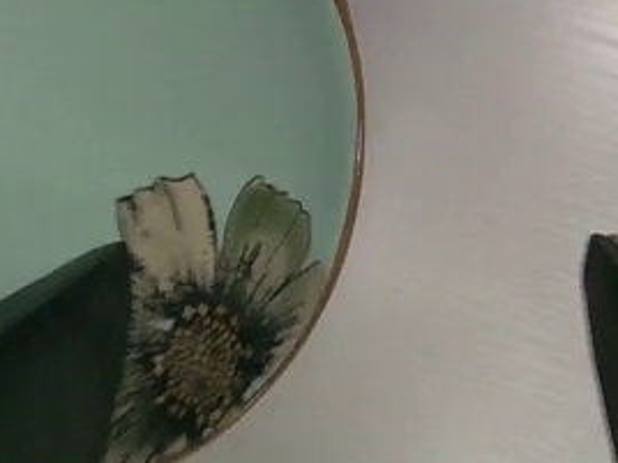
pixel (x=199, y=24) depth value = 27.5 cm.
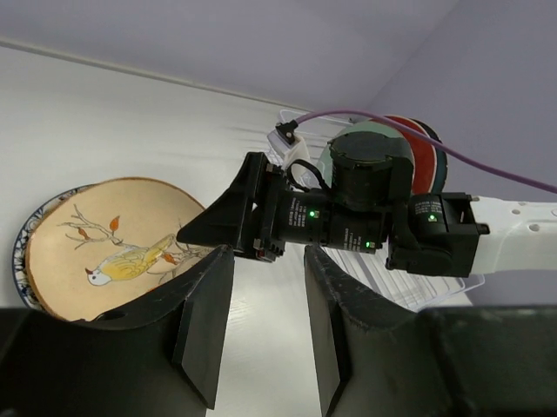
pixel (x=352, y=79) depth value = 93.8 cm.
